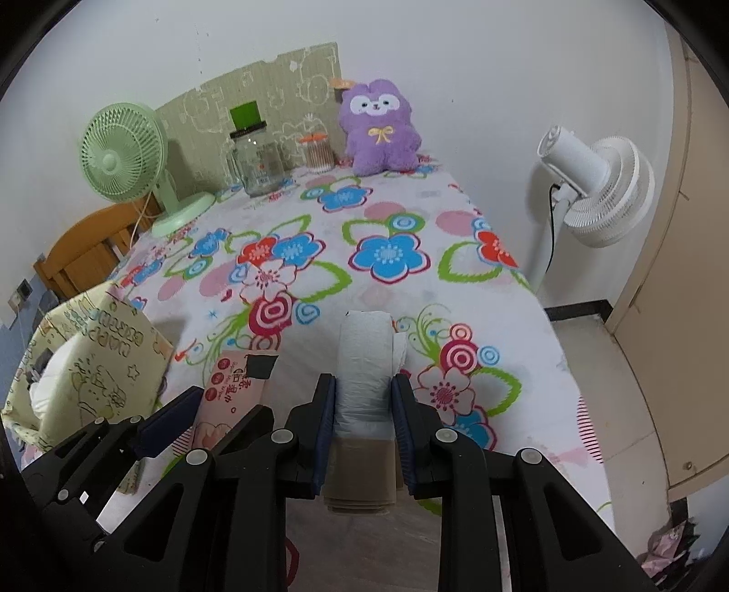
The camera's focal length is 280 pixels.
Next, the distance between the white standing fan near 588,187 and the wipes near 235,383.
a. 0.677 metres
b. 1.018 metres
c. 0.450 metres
a. 0.677 metres
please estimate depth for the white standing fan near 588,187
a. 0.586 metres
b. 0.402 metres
b. 0.402 metres
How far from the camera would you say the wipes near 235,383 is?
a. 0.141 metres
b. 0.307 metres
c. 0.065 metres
a. 0.141 metres
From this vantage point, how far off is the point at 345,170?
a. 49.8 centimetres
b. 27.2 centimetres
a. 49.8 centimetres
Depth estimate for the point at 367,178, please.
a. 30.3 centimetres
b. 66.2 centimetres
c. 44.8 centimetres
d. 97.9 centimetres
c. 44.8 centimetres
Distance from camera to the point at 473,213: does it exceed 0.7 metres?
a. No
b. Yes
a. No
